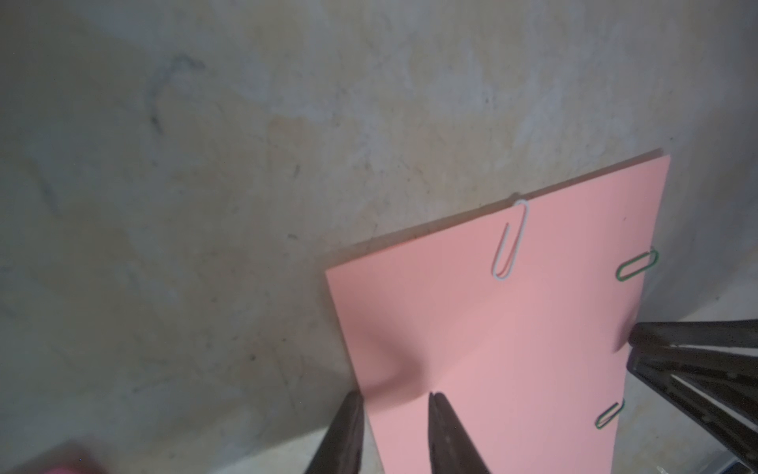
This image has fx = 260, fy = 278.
**Give the vertical distance between the gripper's pointing direction and the green clip @ (601, 422) in the hand-mounted camera view. Report lengths in centimeters.**
7.2 cm down.

**How far forward is the green clip @ (601, 422), measured from the fingertips along where the gripper points, in centimeters?**
3.8 cm.

**teleop check: sideways distance from claw to the green clip @ (601, 422), in centimeters?**
13.0 cm to the right.

